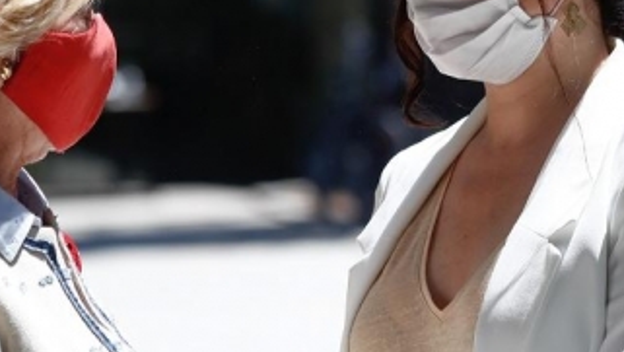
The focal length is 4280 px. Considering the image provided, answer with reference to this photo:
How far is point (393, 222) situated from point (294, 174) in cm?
4883

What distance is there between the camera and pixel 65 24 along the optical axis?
5.05m

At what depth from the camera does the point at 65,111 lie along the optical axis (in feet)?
16.8

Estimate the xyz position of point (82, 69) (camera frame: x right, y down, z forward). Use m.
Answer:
(-0.27, -0.13, 5.10)

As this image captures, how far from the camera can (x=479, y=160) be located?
5933 mm

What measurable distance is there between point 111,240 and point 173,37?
689 inches

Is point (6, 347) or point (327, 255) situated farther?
point (327, 255)

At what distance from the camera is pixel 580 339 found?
5.24m

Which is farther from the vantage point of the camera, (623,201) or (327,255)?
(327,255)

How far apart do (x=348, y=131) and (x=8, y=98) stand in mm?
34000

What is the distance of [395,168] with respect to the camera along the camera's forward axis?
20.5ft

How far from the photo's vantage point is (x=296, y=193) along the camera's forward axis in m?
50.4

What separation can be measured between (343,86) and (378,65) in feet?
6.19

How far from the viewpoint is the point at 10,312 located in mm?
4698

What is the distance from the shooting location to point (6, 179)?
511 cm

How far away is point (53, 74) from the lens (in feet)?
16.6

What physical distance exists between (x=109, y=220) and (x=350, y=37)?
436 centimetres

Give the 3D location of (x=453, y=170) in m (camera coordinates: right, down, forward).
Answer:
(0.20, -0.01, 6.02)

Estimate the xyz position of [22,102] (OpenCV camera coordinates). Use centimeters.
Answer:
(-34, -9, 504)

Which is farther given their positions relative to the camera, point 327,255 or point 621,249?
point 327,255

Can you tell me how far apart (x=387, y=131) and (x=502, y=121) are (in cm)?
3059
